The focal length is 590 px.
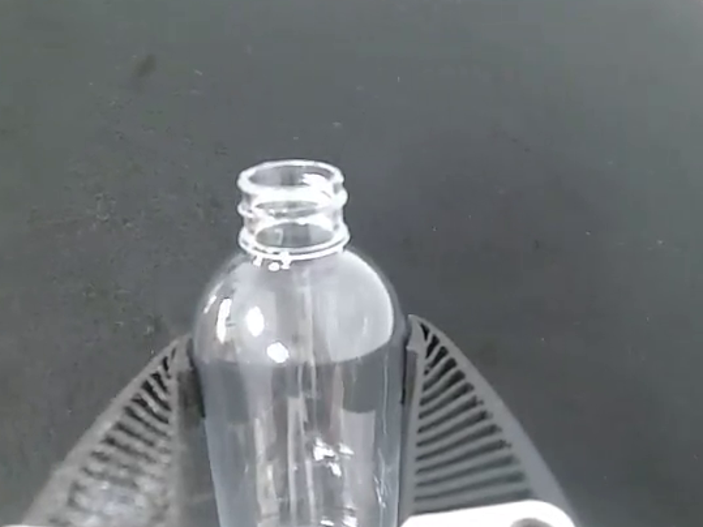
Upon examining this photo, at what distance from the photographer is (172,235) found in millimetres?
283

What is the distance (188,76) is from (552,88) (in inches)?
7.66

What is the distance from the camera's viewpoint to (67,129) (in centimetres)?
30.8

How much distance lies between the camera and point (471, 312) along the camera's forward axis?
0.27m

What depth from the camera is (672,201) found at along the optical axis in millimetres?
287

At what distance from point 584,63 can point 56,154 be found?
28.1 cm

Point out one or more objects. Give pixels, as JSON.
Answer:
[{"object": "open bottle", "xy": [299, 352]}]

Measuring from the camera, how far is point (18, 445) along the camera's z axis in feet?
0.80

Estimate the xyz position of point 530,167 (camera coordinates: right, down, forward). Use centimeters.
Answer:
(8.8, -4.7, 29.6)

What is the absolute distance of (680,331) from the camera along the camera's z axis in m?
0.26

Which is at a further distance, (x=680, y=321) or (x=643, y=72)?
(x=643, y=72)

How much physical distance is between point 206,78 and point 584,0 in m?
0.22

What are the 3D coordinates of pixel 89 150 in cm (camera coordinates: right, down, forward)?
(-13.6, -5.9, 30.3)

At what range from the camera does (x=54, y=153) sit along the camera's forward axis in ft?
0.99

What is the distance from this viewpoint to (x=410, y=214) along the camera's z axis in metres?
0.29

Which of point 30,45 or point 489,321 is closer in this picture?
point 489,321

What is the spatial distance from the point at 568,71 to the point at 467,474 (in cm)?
28.2
